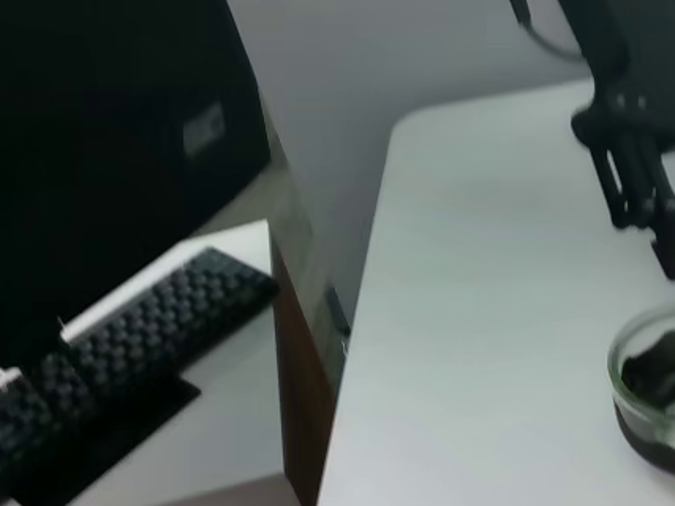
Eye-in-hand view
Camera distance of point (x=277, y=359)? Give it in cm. I'd say 85.8cm.
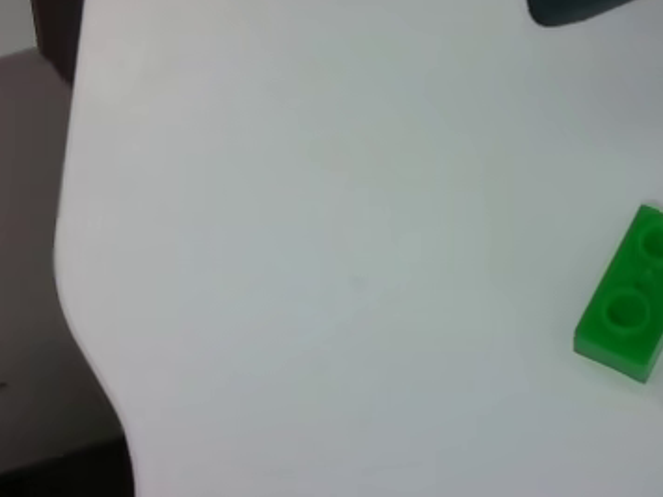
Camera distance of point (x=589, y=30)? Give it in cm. I'd say 25.2cm.
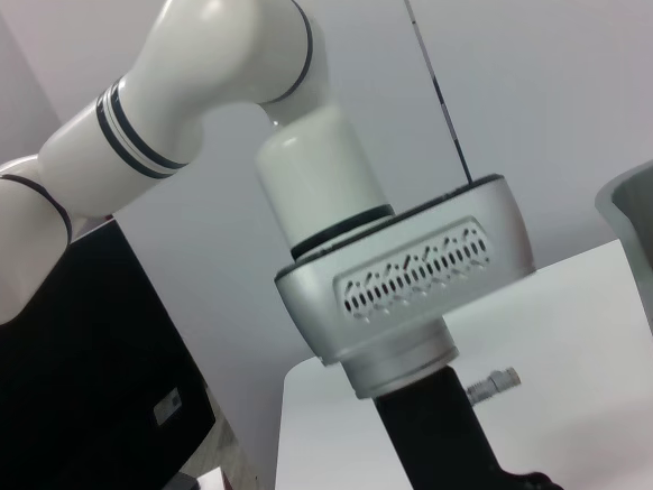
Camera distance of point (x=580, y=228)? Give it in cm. I'd say 81.6cm.
